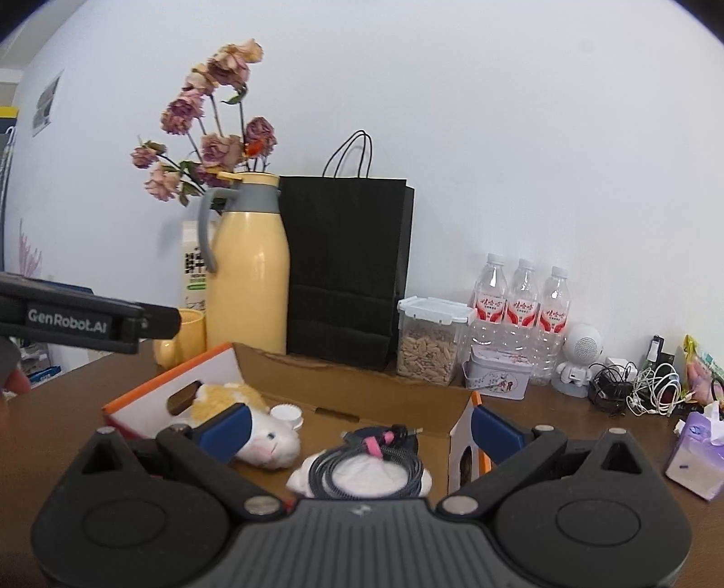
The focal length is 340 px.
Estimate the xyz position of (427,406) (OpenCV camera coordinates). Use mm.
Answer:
(79, 135, 388)

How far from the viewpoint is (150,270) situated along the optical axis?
88.3 cm

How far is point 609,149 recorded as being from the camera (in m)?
0.51

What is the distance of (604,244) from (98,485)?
2.464ft

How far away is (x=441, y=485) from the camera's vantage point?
29.8cm

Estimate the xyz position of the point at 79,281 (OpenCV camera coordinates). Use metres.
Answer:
(-1.169, -0.088, 1.039)

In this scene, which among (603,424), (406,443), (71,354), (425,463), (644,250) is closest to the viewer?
(406,443)

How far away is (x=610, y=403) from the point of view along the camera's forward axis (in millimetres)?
480

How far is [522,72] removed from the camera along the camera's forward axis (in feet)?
1.77

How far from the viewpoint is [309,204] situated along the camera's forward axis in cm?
60.5

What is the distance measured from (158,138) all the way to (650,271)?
1.33 meters

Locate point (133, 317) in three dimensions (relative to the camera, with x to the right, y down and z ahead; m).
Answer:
(-0.107, 0.009, 0.133)

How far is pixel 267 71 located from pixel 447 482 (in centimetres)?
91.2

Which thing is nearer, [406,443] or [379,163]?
[406,443]

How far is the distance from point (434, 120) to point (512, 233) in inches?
10.88

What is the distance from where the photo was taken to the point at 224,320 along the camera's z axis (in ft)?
1.63

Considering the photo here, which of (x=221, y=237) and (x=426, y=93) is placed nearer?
(x=221, y=237)

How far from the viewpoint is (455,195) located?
0.63m

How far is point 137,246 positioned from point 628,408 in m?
1.35

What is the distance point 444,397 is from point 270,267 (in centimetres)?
31.4

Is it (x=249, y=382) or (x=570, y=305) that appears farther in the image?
(x=570, y=305)

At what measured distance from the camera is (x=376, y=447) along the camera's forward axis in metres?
0.27

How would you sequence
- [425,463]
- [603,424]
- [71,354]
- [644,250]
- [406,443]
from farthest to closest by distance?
1. [71,354]
2. [644,250]
3. [603,424]
4. [425,463]
5. [406,443]
